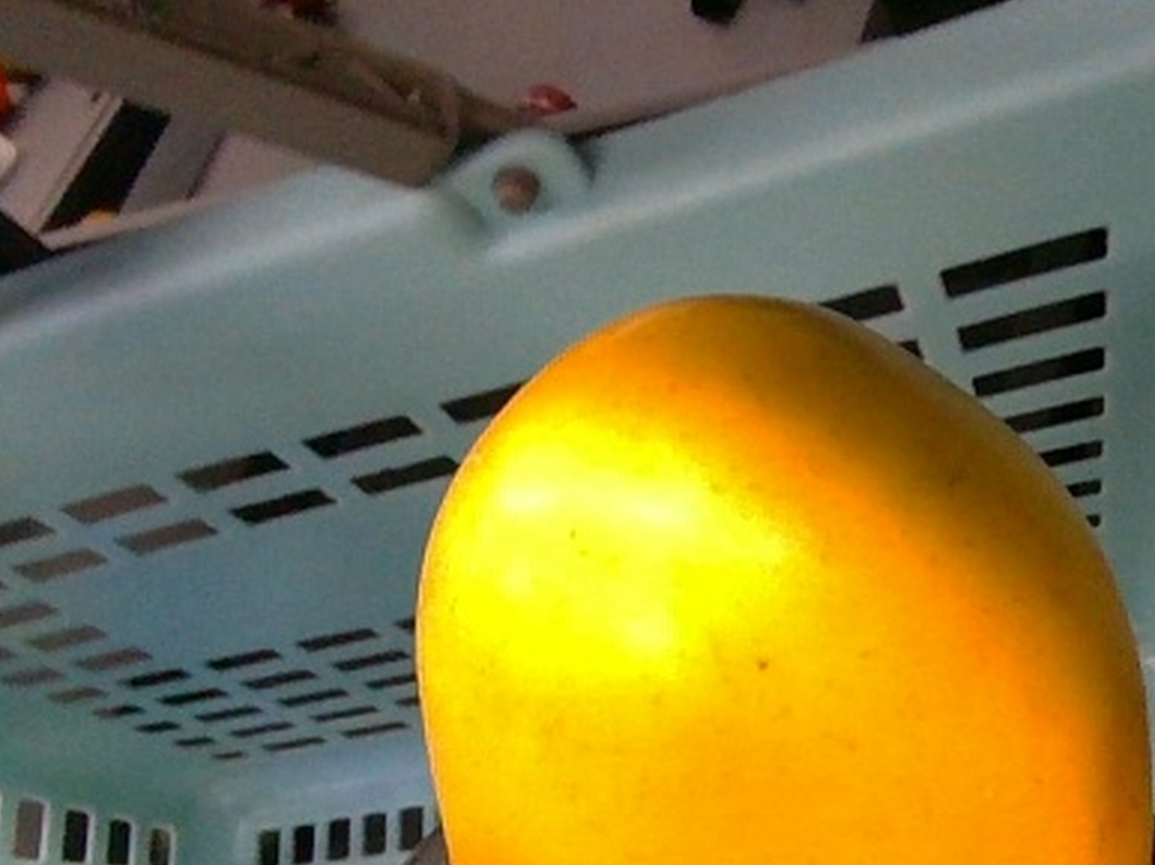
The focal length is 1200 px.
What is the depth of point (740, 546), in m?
0.068
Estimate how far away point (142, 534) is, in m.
0.240
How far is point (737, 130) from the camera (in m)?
0.171
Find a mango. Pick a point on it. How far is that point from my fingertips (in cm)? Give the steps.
Where the fingertips would meet: at (803, 856), depth ≈ 10.0 cm
Mango: at (785, 848), depth ≈ 6.9 cm
Ahead = object depth - fingertip depth = 6.9 - 10.0 = -3.1 cm
Right of the fingertips ≈ -0.4 cm
Down from the fingertips ≈ -0.7 cm
Straight-line distance = sqrt(ahead^2 + right^2 + down^2) = sqrt((-3.1)^2 + (-0.4)^2 + (-0.7)^2) = 3.2 cm
